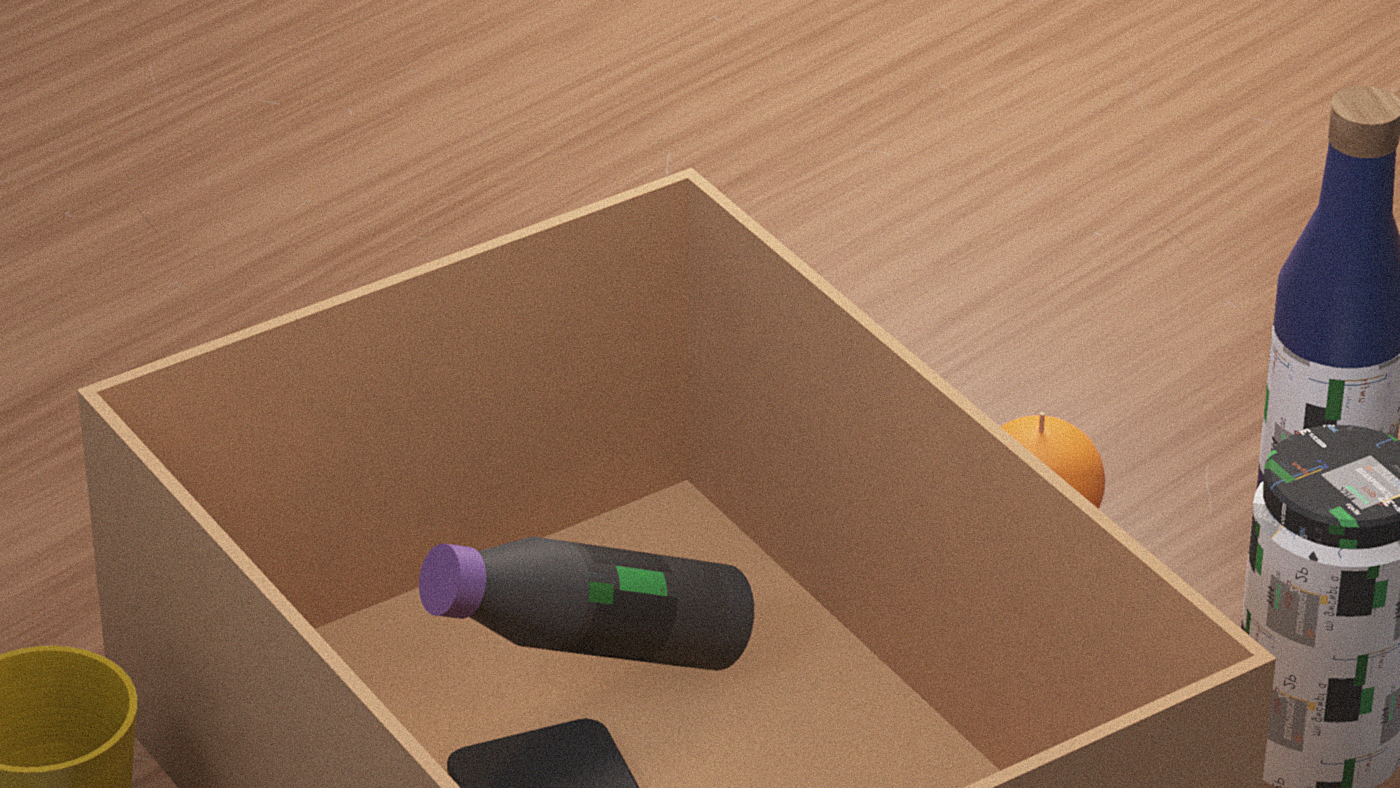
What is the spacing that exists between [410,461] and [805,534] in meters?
0.178

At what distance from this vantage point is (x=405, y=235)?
2137 millimetres

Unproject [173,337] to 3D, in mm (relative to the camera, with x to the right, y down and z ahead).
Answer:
(-254, -27, 2066)

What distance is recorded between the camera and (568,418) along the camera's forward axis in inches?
75.07

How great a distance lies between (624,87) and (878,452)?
0.491m

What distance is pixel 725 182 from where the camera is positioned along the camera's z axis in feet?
7.139

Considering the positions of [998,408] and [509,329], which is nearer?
[509,329]

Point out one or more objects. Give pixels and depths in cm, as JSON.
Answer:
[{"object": "bottle", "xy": [595, 600], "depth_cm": 179.0}]

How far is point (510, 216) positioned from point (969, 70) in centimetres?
27.5

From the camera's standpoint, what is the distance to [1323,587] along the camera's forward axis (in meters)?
1.728

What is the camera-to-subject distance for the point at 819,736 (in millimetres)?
1827

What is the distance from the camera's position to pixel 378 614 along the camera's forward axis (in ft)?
6.208

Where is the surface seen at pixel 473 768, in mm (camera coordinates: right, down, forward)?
(-95, 157, 1798)

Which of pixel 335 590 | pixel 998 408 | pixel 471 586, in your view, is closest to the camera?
pixel 471 586

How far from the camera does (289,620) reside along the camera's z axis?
1.627 metres

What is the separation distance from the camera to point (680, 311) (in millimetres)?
1912

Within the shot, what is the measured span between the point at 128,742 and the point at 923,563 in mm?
345

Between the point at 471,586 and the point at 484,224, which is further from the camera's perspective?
the point at 484,224
